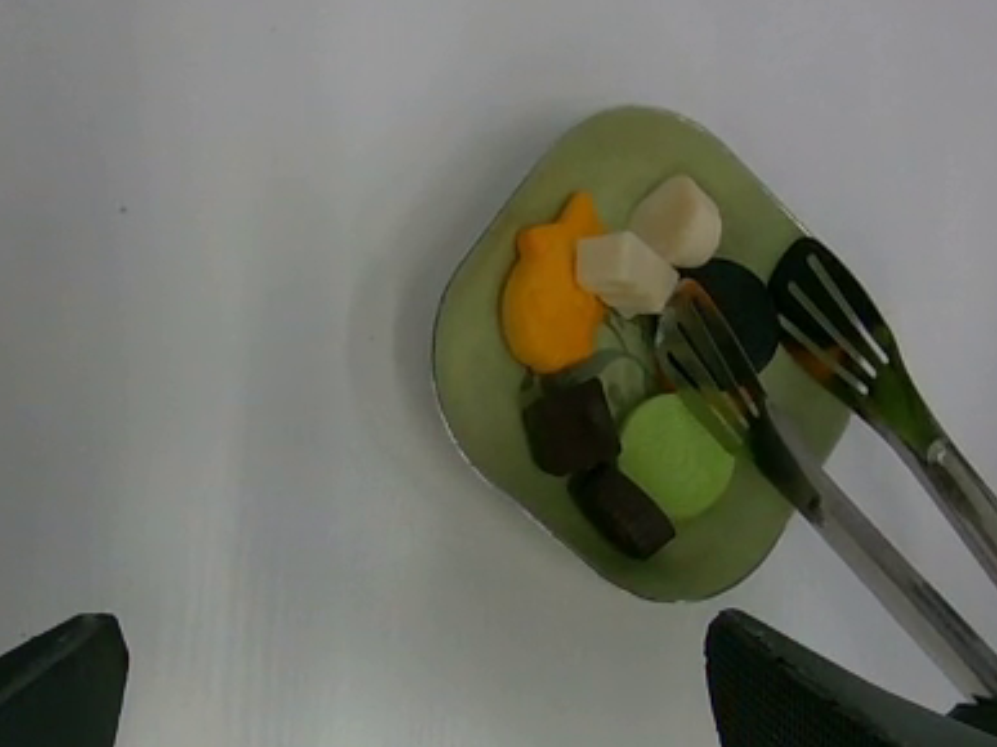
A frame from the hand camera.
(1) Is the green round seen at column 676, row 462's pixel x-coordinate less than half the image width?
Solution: no
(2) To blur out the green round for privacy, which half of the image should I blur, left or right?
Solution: right
